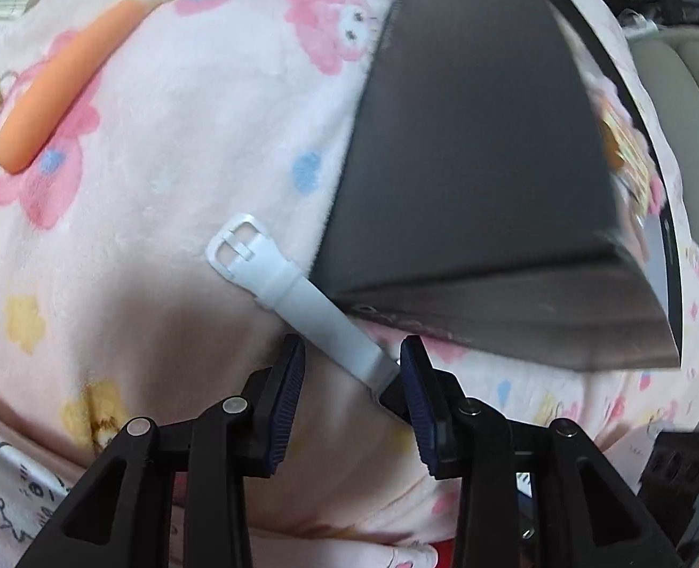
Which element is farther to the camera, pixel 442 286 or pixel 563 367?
pixel 563 367

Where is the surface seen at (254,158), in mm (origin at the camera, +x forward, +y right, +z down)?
(109, -35, -45)

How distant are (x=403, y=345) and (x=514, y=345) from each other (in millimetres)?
61

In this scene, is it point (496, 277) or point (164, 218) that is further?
point (164, 218)

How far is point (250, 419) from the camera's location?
0.254 ft

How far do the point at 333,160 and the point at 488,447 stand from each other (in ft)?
0.387

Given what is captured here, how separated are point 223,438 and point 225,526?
25 millimetres

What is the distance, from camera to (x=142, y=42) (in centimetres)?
8.5

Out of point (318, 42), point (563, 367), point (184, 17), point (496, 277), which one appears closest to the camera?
point (496, 277)

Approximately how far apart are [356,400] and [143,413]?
3.43 inches

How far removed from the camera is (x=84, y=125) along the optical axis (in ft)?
0.255

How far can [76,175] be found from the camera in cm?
7.8

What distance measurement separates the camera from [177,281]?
0.317 feet

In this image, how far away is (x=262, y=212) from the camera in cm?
11.2

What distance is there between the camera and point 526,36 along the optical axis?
0.058m

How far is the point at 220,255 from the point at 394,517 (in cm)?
16.0

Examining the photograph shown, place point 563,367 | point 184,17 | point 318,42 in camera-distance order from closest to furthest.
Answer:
point 184,17
point 318,42
point 563,367

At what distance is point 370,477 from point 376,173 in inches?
5.28

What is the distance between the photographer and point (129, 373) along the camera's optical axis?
89 millimetres

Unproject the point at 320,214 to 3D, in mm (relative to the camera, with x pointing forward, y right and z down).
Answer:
(127, -11, -27)

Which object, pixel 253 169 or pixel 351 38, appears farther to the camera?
pixel 351 38

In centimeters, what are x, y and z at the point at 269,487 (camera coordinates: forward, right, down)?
(11.8, -3.4, 8.8)

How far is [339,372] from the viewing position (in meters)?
0.133
